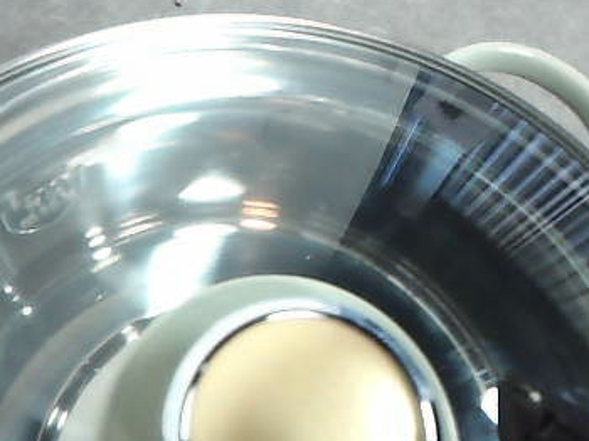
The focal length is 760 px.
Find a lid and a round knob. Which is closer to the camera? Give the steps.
Lid: at (133, 167), depth ≈ 23.1 cm
Round knob: at (305, 431), depth ≈ 12.7 cm
Comparison: 12.7 < 23.1
Closer: round knob
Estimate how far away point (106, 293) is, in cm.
26.0
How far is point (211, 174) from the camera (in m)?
0.244
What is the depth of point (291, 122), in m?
0.234
